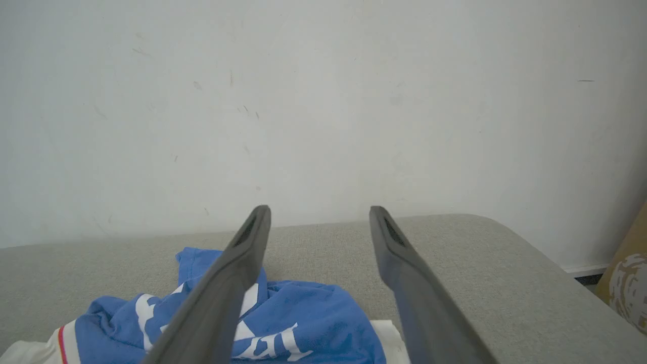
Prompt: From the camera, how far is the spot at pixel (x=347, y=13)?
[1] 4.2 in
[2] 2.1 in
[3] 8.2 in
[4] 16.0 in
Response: [4] 16.0 in

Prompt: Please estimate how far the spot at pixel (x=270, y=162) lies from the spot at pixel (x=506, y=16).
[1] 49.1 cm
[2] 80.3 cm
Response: [1] 49.1 cm

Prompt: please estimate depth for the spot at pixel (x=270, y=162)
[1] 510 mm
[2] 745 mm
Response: [1] 510 mm

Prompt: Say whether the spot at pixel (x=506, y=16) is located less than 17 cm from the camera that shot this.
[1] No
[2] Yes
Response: [1] No

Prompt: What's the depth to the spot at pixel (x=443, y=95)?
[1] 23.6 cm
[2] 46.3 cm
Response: [2] 46.3 cm

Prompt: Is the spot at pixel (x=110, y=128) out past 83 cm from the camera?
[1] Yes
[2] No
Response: [2] No

